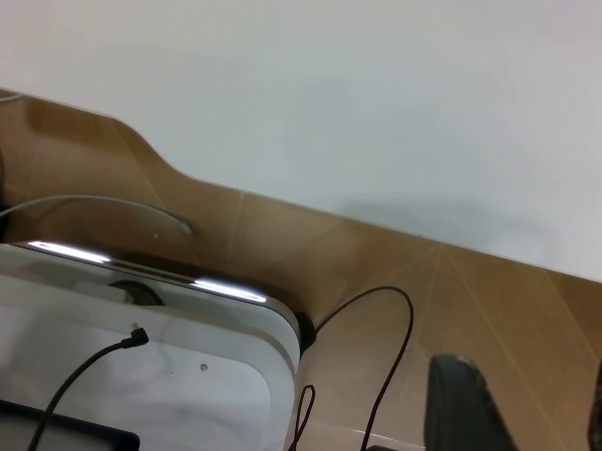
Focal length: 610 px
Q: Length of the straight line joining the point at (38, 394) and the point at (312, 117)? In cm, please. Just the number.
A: 61.7
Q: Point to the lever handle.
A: Lever handle not visible.
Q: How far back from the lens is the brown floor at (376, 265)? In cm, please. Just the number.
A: 120.7
